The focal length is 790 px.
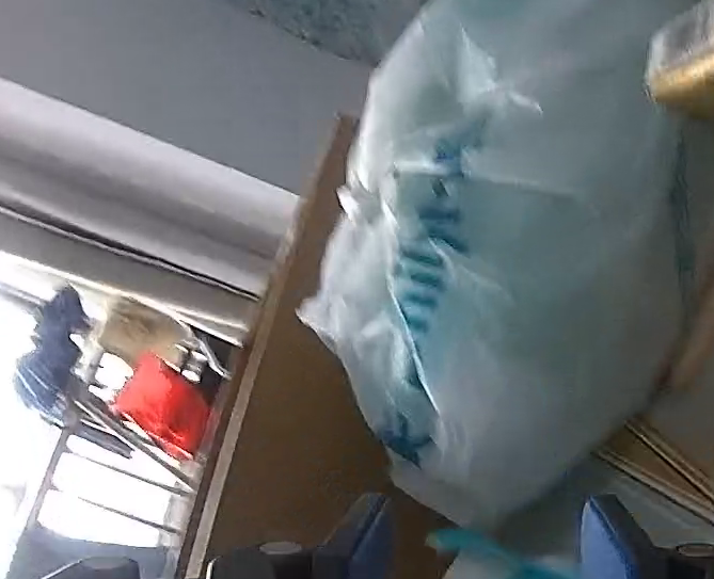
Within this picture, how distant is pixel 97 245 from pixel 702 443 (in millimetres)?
1857

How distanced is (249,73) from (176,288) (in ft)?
1.884

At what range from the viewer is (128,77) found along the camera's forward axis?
1.821 metres

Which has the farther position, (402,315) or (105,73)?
(105,73)

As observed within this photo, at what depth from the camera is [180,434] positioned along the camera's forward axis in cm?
237.1

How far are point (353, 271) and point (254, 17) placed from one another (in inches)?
78.03

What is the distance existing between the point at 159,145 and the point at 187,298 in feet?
1.253

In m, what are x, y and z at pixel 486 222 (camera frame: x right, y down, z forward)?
(0.042, -0.022, 0.257)

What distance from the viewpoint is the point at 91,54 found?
71.44 inches

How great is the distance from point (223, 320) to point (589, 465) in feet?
5.585

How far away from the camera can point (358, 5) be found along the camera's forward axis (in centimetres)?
205.8

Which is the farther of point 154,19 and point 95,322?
point 95,322

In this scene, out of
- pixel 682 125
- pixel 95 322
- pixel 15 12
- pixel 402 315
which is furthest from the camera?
pixel 95 322

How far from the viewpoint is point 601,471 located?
0.878 feet

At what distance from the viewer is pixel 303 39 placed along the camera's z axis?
216.8 centimetres

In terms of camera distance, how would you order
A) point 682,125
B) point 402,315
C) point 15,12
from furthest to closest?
point 15,12 > point 402,315 > point 682,125

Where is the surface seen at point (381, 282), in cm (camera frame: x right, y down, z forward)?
(0.9, -0.3, 30.1)

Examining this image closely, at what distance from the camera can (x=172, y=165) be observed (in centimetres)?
180.7

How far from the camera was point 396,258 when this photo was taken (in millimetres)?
284

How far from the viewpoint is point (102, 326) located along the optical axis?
9.395ft

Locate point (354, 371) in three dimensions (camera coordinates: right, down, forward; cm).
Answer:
(-0.1, 3.3, 32.6)

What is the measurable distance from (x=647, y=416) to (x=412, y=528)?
0.449 feet

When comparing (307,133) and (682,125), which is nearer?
(682,125)
